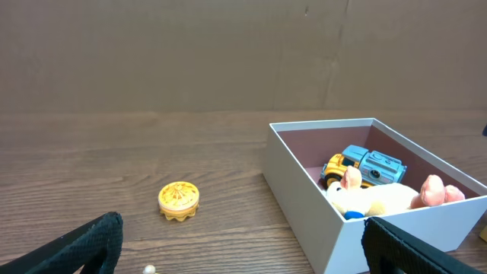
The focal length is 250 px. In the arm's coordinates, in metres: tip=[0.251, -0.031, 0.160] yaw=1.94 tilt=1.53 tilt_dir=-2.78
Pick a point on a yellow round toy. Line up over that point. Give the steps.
Yellow round toy: pixel (179, 193)
Where the gripper would land: below the picture
Offset right in the picture ≈ -0.070 m
Offset up in the picture ≈ 0.177 m
Picture right, in the arm's axes = (cos(yaw), sin(yaw)) = (cos(1.94), sin(1.94)) = (-0.361, 0.933)
Picture up, in the arm's axes = (-sin(yaw), cos(yaw)) = (-0.933, -0.361)
Move = offset right × picture right + offset up × picture up = -0.070 × (-0.361, 0.933) + 0.177 × (-0.933, -0.361) = (-0.140, -0.129) m
Goal = tip + move = (0.251, -0.031) + (-0.140, -0.129) = (0.111, -0.160) m
Distance to move = √((-0.140)² + (-0.129)²) = 0.190 m
Lined up before the move (within 0.02 m)? 0.190 ≥ 0.02, so no
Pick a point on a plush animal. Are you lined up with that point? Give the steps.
Plush animal: pixel (391, 198)
Where the gripper would land: below the picture
Offset right in the picture ≈ 0.183 m
Offset up in the picture ≈ 0.150 m
Picture right, in the arm's axes = (cos(yaw), sin(yaw)) = (cos(1.94), sin(1.94)) = (-0.361, 0.933)
Picture up, in the arm's axes = (-sin(yaw), cos(yaw)) = (-0.933, -0.361)
Move = offset right × picture right + offset up × picture up = 0.183 × (-0.361, 0.933) + 0.150 × (-0.933, -0.361) = (-0.206, 0.117) m
Goal = tip + move = (0.251, -0.031) + (-0.206, 0.117) = (0.045, 0.086) m
Distance to move = √((-0.206)² + 0.117²) = 0.237 m
Lined up (within 0.02 m)? 0.237 ≥ 0.02, so no
